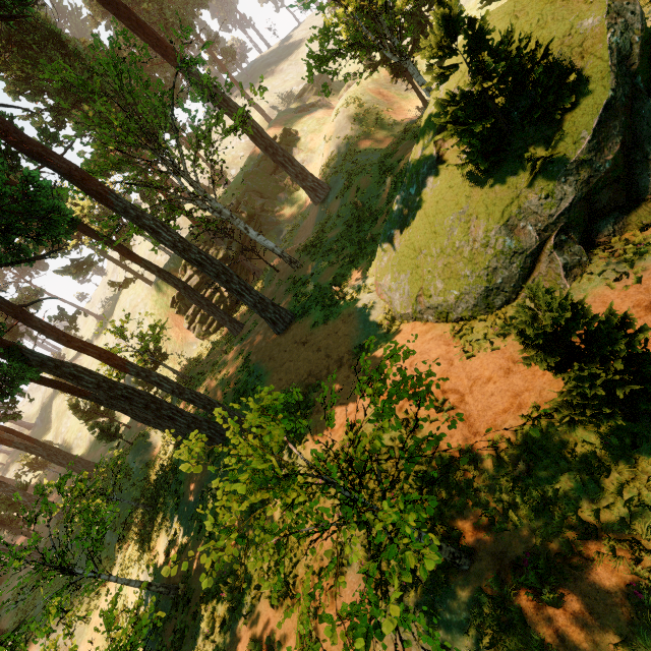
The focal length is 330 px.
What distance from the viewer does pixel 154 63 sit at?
4609cm

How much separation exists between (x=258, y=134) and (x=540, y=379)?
90.5ft

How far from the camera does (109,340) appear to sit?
59.4m

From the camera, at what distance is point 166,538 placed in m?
16.5

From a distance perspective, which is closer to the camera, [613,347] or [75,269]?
[613,347]

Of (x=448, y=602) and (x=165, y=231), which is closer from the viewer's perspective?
(x=448, y=602)

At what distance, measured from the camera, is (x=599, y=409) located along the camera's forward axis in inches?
202

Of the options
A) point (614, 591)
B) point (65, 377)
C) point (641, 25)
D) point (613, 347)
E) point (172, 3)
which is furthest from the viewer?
point (172, 3)

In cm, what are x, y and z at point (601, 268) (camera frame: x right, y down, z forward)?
(662, -138, 780)

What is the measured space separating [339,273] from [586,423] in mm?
13810

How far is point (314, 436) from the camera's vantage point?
38.0ft

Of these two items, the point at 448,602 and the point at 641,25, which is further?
the point at 641,25

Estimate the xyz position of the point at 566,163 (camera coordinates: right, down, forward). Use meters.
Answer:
(5.72, -3.86, 7.74)

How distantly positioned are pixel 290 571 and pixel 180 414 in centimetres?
943

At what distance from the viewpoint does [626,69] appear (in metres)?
7.44

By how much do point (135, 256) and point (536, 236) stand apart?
24.4 meters

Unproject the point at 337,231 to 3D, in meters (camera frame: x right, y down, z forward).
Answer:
(0.84, -6.78, 23.45)

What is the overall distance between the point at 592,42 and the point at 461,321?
7342mm

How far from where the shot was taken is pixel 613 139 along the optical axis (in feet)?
24.4

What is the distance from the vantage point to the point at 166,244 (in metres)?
16.1

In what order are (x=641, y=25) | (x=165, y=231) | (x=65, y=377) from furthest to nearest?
(x=165, y=231) → (x=65, y=377) → (x=641, y=25)

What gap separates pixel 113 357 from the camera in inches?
483

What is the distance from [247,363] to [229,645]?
41.0 ft
